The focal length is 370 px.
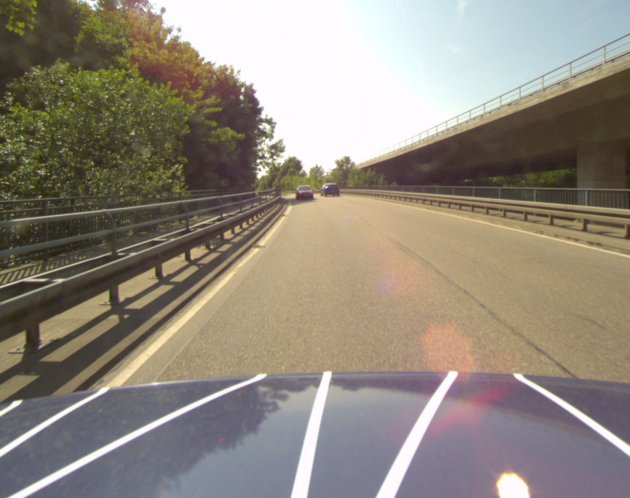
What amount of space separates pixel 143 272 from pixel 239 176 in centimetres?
3882

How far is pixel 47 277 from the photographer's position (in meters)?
7.00

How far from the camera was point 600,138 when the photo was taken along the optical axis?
2381 cm

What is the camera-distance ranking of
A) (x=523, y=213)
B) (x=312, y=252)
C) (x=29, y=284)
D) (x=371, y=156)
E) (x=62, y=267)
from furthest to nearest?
(x=371, y=156) > (x=523, y=213) > (x=312, y=252) > (x=62, y=267) > (x=29, y=284)

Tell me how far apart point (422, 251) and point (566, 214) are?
12.9ft

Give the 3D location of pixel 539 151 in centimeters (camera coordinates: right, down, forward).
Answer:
(1911, -822, 2990)

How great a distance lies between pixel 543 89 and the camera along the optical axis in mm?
22147

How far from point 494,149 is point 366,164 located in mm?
32310

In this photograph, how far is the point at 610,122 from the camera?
2240 cm

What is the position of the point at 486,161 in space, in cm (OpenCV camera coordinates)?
(1836, -928, 3793)

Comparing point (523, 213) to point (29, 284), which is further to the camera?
point (523, 213)

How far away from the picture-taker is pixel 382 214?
18.4 metres

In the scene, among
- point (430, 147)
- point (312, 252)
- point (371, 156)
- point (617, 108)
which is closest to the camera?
point (312, 252)

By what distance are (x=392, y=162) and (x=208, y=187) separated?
38874 millimetres

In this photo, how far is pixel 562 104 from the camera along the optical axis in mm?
22378

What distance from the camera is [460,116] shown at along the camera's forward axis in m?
33.2

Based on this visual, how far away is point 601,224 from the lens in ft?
26.3

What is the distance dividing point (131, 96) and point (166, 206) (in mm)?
3939

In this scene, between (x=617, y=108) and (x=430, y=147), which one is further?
(x=430, y=147)

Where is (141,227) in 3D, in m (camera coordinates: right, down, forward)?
(-5.16, -0.68, 11.36)

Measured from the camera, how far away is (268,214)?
20184mm

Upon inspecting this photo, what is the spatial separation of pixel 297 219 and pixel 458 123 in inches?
941

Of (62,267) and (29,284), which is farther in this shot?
(62,267)
